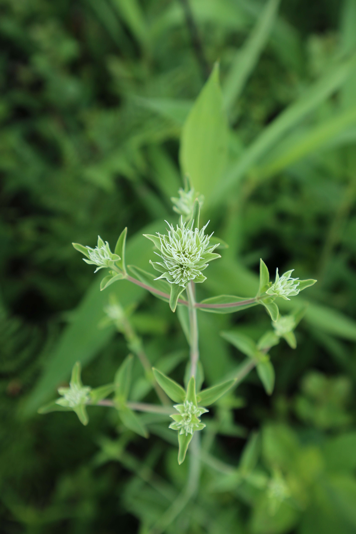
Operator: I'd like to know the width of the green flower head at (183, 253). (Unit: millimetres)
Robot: I'd put it at 23 mm.
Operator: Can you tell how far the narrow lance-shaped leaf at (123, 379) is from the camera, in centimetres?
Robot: Depth: 24.6 cm.
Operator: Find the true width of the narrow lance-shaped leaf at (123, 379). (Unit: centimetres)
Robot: Something like 0.8 cm.
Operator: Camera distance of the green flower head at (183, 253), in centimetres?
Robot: Depth: 17.6 cm.
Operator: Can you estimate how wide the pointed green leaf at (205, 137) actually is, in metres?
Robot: Maybe 0.028 m.
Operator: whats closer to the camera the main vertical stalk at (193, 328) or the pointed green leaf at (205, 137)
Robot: The main vertical stalk is the nearer one.
